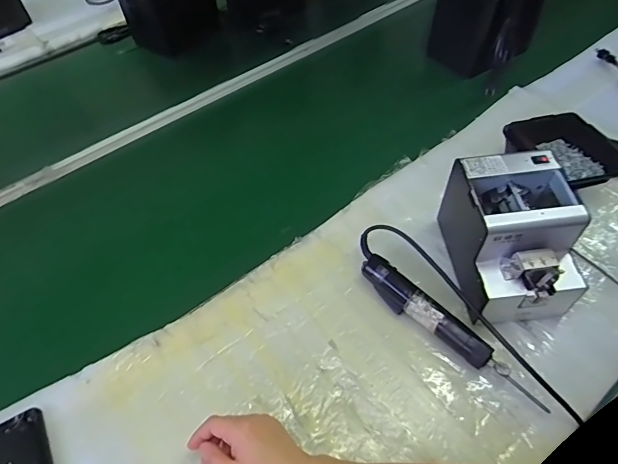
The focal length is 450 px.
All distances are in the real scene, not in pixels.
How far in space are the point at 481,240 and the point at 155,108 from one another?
38.48 inches

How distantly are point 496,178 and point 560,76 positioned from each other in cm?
44.7

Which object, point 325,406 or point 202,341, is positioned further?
point 202,341

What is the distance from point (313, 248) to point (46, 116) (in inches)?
33.83

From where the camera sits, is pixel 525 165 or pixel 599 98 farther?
pixel 599 98

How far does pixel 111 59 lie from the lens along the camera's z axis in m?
1.138

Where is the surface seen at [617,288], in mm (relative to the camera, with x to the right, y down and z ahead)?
(422, 77, 610)

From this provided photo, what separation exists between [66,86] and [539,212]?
1.124 metres

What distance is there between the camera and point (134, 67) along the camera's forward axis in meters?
1.155

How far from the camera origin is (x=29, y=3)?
1.262m

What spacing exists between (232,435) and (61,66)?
104.4 centimetres

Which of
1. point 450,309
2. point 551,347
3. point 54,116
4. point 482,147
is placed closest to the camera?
point 551,347

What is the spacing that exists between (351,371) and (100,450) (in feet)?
1.027

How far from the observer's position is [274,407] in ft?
1.810

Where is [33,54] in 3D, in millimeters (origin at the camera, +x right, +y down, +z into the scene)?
(-686, -442, 1109)

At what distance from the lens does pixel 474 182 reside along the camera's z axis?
1.873ft

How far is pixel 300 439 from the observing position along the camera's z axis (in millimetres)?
529

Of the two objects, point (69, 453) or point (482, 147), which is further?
point (482, 147)

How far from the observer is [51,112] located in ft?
3.703

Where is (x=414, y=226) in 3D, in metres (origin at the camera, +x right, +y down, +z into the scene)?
(0.166, -0.009, 0.704)

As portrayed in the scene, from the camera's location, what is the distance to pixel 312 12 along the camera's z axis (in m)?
1.457

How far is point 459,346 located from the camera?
1.840 ft

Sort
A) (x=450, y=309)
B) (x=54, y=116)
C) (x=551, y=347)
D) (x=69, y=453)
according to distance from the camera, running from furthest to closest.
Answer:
(x=54, y=116), (x=450, y=309), (x=551, y=347), (x=69, y=453)
